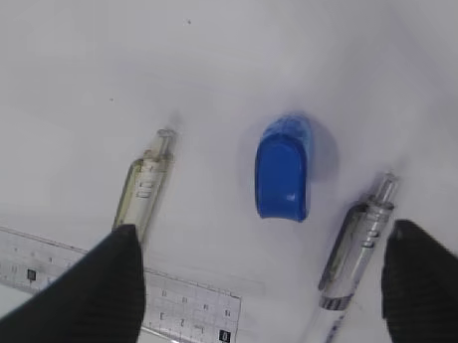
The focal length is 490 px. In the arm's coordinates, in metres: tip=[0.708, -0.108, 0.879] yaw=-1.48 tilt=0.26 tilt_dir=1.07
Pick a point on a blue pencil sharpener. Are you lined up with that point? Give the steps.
Blue pencil sharpener: at (284, 153)
Spot straight below the gripper: (289, 165)
Offset right in the picture ≈ -0.003 m
Offset up in the picture ≈ 0.004 m
Picture right, in the arm's axes = (cos(yaw), sin(yaw)) = (cos(-1.48), sin(-1.48)) = (0.091, -0.996)
Picture up, in the arm's axes = (-sin(yaw), cos(yaw)) = (0.996, 0.091)
Move = offset right · picture right + offset up · picture up = -0.003 · (0.091, -0.996) + 0.004 · (0.996, 0.091) = (0.004, 0.003) m
Target = tip + move = (0.708, -0.108) + (0.004, 0.003) = (0.712, -0.105) m
Length of the move = √(0.004² + 0.003²) = 0.005 m
Lined up (within 0.02 m)? 0.005 < 0.02, so yes
